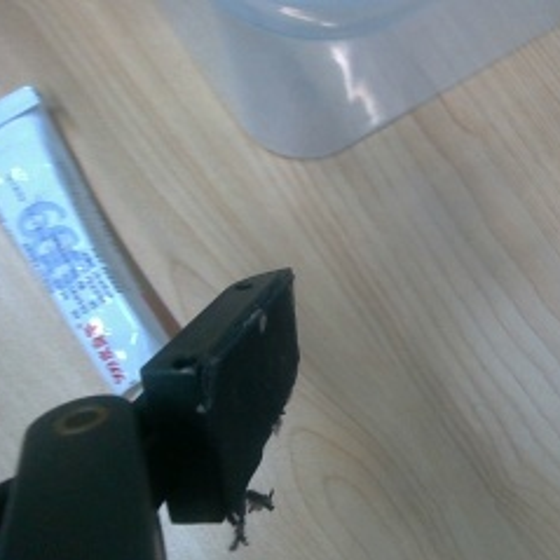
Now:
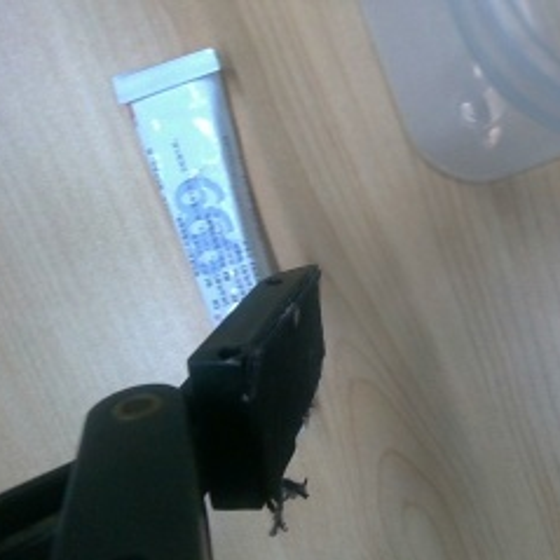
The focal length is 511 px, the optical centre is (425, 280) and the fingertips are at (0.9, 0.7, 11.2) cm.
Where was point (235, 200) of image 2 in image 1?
[77, 214]
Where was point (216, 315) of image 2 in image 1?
[78, 324]
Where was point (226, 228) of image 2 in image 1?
[72, 241]
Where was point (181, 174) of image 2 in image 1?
[20, 204]
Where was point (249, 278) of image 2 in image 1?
[104, 282]
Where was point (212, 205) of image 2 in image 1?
[55, 224]
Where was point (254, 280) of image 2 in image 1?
[111, 283]
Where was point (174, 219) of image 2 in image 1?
[20, 245]
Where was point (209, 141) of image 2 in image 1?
[43, 168]
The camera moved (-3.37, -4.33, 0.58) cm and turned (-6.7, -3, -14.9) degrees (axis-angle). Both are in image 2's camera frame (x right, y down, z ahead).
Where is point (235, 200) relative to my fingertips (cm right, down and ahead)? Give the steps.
Same point in image 1: (77, 214)
Lens distortion: small
With the camera's turn undone = (77, 214) rotated by (6.7, 3, 14.9) degrees = (140, 71)
Disparity in y = 71 - 200 = -129 px
Pixels from centre = 71 - 280 = -209 px
Depth = (focal length * move down - pixels from centre * move ahead) / disparity = (511 * (-4.33) - (-209) * 0.58) / (-129) = (-2212.63 - (-121.22)) / (-129) = -2091.41 / (-129) = 16.2 cm
Right of the camera = (x - centre x) * depth / focal length = (235 - 425) * 16.2 / 511 = -6.0 cm
Down from the camera = (y - centre y) * depth / focal length = (200 - 280) * 16.2 / 511 = -2.5 cm
Offset = (right, down, depth) - fingertips = (-6.0, -2.5, 16.2) - (0.9, 0.7, 11.2) = (-6.9, -3.2, 5.0) cm
Between the fingers? no
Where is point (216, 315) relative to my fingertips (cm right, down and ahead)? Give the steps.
Same point in image 1: (78, 324)
Lens distortion: small
With the camera's turn undone = (78, 324) rotated by (6.7, 3, 14.9) degrees = (121, 179)
Disparity in y = 179 - 315 = -136 px
Pixels from centre = 179 - 280 = -101 px
Depth = (focal length * move down - pixels from centre * move ahead) / disparity = (511 * (-4.33) - (-101) * 0.58) / (-136) = (-2212.63 - (-58.58)) / (-136) = -2154.05 / (-136) = 15.8 cm
Right of the camera = (x - centre x) * depth / focal length = (216 - 425) * 15.8 / 511 = -6.5 cm
Down from the camera = (y - centre y) * depth / focal length = (315 - 280) * 15.8 / 511 = 1.1 cm
Offset = (right, down, depth) - fingertips = (-6.5, 1.1, 15.8) - (0.9, 0.7, 11.2) = (-7.4, 0.4, 4.6) cm
Between the fingers? no
